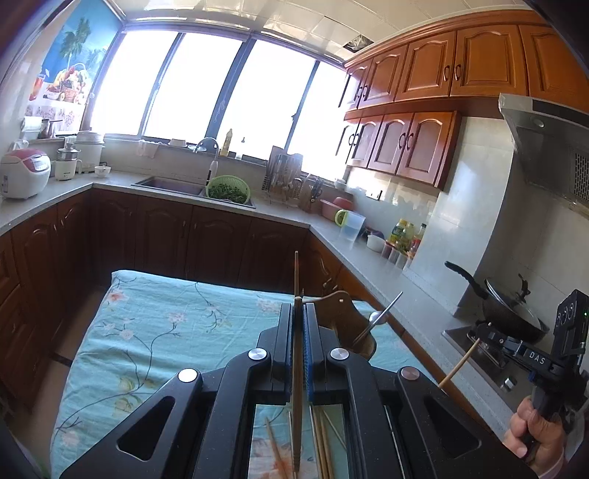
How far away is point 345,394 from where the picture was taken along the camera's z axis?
64mm

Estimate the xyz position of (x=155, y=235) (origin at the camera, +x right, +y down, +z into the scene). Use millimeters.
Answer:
(-859, -110, 1190)

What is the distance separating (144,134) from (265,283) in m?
1.634

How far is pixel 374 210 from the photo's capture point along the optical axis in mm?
1763

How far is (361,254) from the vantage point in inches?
46.70

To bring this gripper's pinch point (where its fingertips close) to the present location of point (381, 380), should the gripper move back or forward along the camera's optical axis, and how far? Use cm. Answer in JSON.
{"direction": "back", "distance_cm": 6.5}

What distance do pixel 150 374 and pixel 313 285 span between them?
3.635 feet

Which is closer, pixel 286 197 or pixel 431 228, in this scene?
pixel 431 228

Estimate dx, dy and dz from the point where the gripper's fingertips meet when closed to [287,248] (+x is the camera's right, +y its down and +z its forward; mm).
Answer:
(-67, -67, 1344)

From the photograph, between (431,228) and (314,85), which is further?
(314,85)

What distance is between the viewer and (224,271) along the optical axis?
4.668ft

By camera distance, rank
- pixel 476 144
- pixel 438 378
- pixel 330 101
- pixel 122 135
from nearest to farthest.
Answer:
pixel 438 378, pixel 476 144, pixel 122 135, pixel 330 101

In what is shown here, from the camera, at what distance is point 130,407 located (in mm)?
210

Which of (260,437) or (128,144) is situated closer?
(260,437)

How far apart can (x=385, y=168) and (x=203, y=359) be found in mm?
1385

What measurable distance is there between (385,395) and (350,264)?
0.973 meters

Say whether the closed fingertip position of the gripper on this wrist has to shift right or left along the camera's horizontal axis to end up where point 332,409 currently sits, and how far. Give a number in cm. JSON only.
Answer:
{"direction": "right", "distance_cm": 6.4}

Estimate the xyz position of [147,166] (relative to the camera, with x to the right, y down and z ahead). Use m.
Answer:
(-1.229, -0.709, 1.475)

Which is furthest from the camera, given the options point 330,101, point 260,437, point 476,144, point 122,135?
point 330,101

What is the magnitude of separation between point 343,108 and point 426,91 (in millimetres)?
963

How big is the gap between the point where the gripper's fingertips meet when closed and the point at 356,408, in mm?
82

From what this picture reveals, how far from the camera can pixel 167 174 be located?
155.4 cm

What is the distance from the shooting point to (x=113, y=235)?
42.94 inches

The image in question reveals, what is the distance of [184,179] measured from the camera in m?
1.610

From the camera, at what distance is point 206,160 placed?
160.7cm

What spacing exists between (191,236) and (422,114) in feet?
5.079

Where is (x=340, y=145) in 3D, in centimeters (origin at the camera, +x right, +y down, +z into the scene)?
(37.9, -95.7, 184.9)
